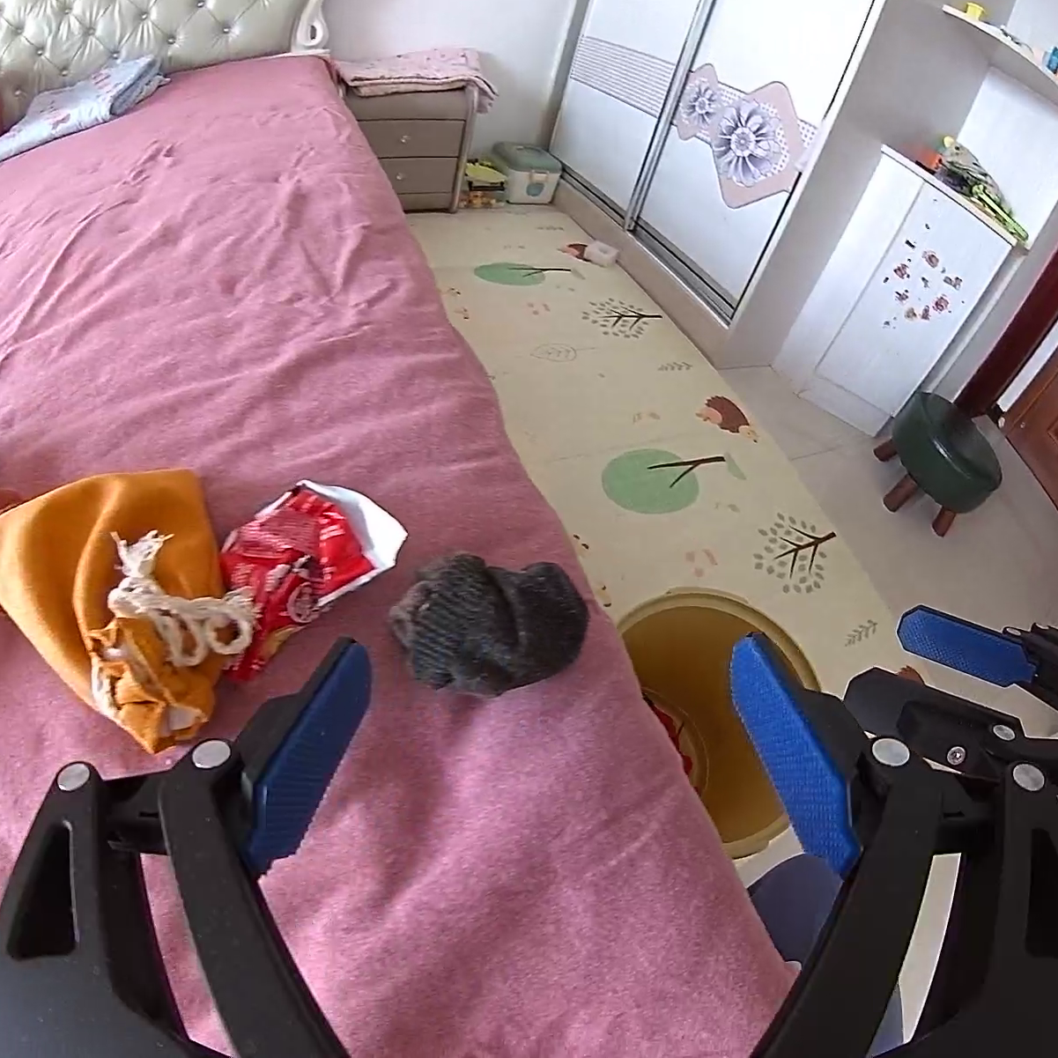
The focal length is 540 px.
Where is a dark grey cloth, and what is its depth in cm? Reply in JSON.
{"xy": [483, 630], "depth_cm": 18.2}
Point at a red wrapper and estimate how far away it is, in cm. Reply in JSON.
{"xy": [301, 551], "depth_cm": 20.2}
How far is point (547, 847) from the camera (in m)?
0.171
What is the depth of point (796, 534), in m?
1.056
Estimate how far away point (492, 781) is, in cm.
18.8
